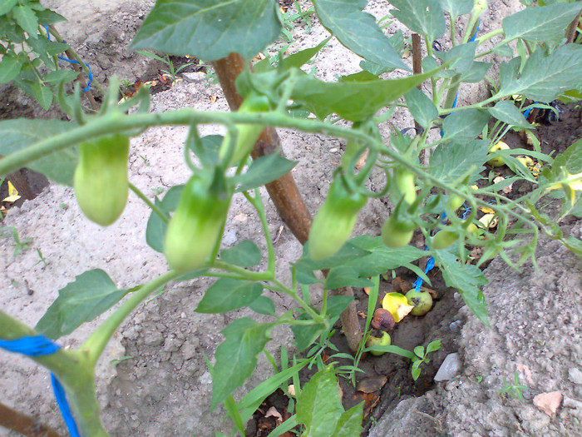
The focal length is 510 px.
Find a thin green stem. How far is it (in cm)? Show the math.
Position in the image: (120, 315)
Opposite edges: (86, 351), (170, 270)
Size in pixels = √((170 - 86)² + (351 - 270)²) = 117 px
True size ≈ 7.6 cm
Depth = focal length × true size / size in pixels = 510 × 7.6 / 117 = 33.1 cm
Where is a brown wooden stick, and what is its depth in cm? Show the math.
Position in the image: (284, 188)
Opposite edges: (222, 58), (357, 348)
Size in pixels = √((357 - 222)² + (348 - 58)²) = 320 px
True size ≈ 32.8 cm
Depth = focal length × true size / size in pixels = 510 × 32.8 / 320 = 52.3 cm
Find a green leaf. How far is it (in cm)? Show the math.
Position in the image: (352, 96)
Opposite edges: (293, 99), (433, 72)
Size in pixels = √((433 - 293)² + (99 - 72)²) = 143 px
True size ≈ 7.9 cm
Depth = focal length × true size / size in pixels = 510 × 7.9 / 143 = 28.2 cm
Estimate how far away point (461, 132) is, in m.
0.562
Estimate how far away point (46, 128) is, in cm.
31.1
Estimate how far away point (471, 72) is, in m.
0.543
